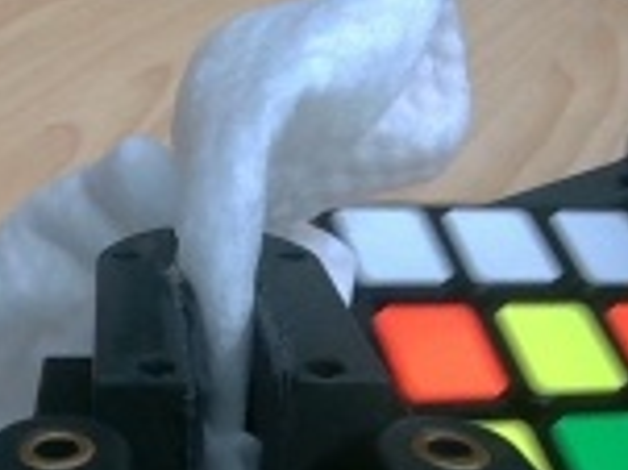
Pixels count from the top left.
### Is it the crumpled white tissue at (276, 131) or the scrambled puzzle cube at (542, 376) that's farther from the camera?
The scrambled puzzle cube.

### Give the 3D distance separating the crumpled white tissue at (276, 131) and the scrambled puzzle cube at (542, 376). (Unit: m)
0.06 m.

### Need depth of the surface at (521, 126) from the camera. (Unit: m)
0.34 m.

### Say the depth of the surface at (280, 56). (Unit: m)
0.11 m.

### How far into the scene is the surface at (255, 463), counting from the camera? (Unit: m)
0.09 m.

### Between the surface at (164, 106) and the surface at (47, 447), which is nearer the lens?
The surface at (47, 447).

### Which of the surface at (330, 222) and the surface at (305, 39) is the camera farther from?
The surface at (330, 222).

